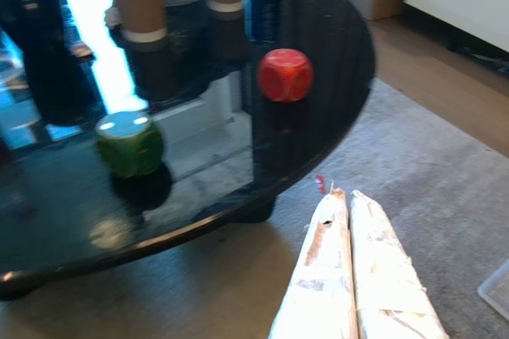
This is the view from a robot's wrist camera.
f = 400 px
Between the green die and the ball at (284, 68), which is nearer the lens?
=> the green die
Width across the green die, please.
=> about 0.061 m
For a 0.033 m opening, is the ball at (284, 68) narrow enough? Reply YES or NO.
=> NO
